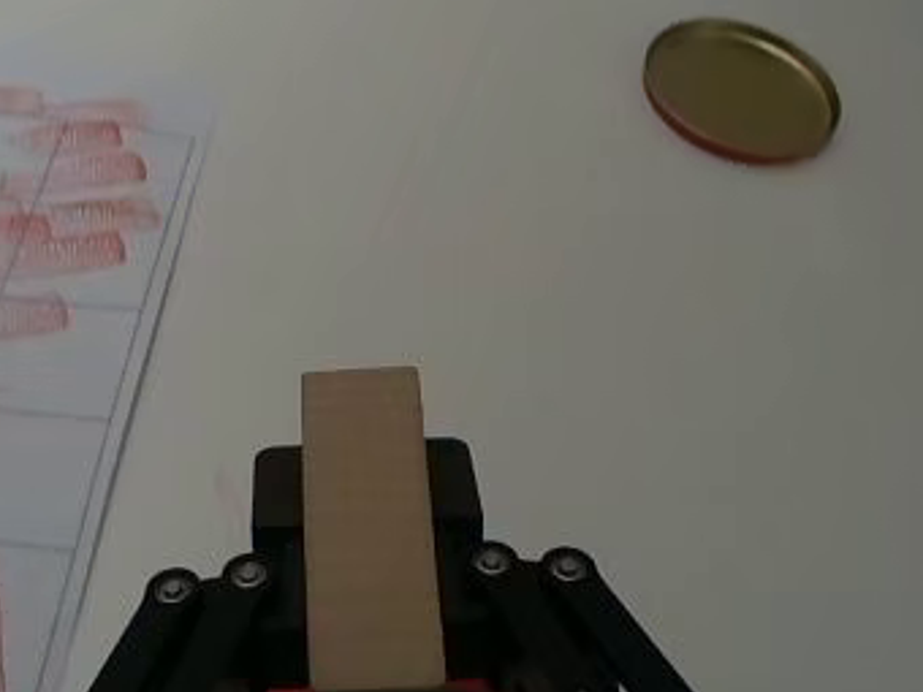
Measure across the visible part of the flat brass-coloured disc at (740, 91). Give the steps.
True size ≈ 6.5 cm
Endpoints: (649, 46), (831, 137)
Size in pixels = √((831 - 649)² + (137 - 46)²) = 203 px
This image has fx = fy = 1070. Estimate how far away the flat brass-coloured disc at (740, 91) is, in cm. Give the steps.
Distance from the camera = focal length · true size / size in pixels = 1070 · 6.5 / 203 = 34.3 cm
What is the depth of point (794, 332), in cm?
29.6
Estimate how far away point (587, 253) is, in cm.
30.7
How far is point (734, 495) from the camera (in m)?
0.263
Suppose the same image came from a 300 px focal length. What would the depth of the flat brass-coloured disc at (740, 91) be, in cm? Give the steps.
Distance from the camera = focal length · true size / size in pixels = 300 · 6.5 / 203 = 9.6 cm
